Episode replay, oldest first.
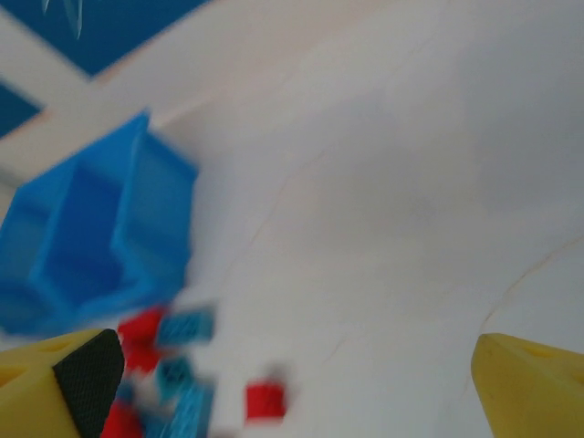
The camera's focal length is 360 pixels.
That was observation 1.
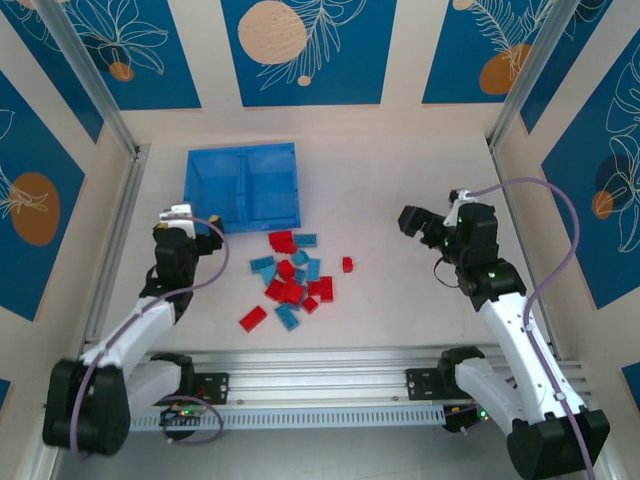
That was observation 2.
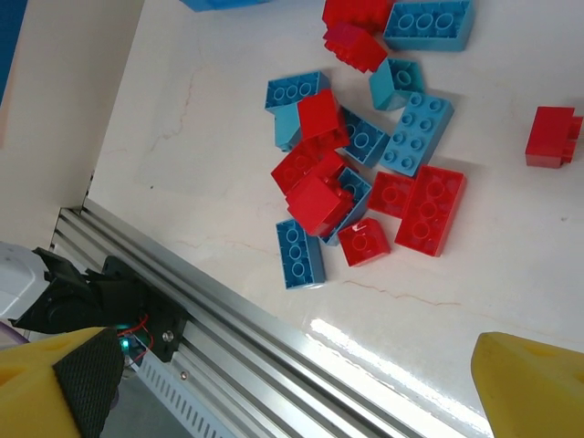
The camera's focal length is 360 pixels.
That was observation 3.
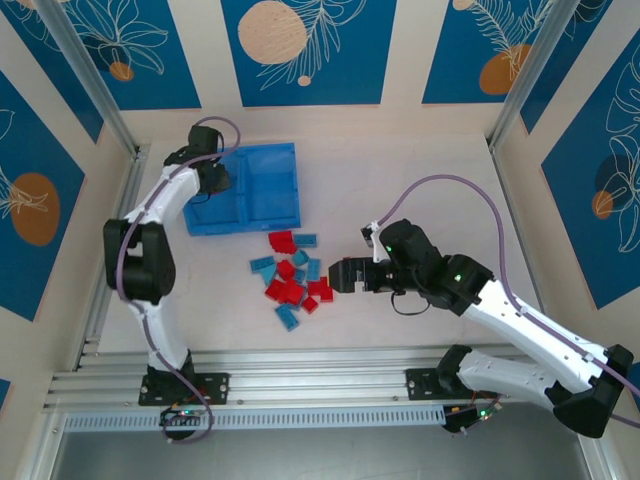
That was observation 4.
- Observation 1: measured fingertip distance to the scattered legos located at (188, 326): 13.3 in
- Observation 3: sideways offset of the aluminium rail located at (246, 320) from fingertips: left: 2.0 in
